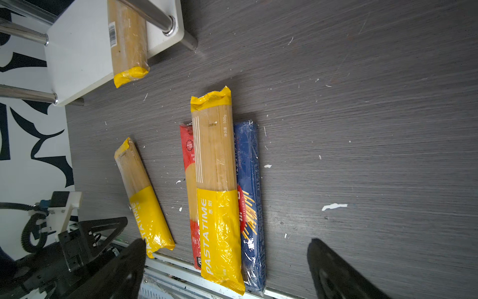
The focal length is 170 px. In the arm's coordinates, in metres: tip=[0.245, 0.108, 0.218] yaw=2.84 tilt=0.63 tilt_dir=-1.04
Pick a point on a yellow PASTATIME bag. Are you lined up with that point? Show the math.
Yellow PASTATIME bag: pixel (153, 227)
Where the gripper would land, going straight down: (292, 177)
Gap right in the image ≈ -0.317 m
Gap up in the image ≈ -0.147 m
Image right, in the arm's axes = (cos(yaw), sin(yaw)) = (cos(2.84), sin(2.84)) = (-0.955, 0.297)
Image up, in the arm's axes = (-sin(yaw), cos(yaw)) = (-0.297, -0.955)
Move = gap right × image right + gap up × image up = -0.317 × (-0.955, 0.297) + (-0.147) × (-0.297, -0.955) = (0.346, 0.046) m
New position = tip + move = (0.245, 0.108) + (0.346, 0.046) = (0.591, 0.154) m
Length of the move = √(0.346² + 0.046²) = 0.349 m
Lined up (within 0.02 m)? 0.349 ≥ 0.02, so no
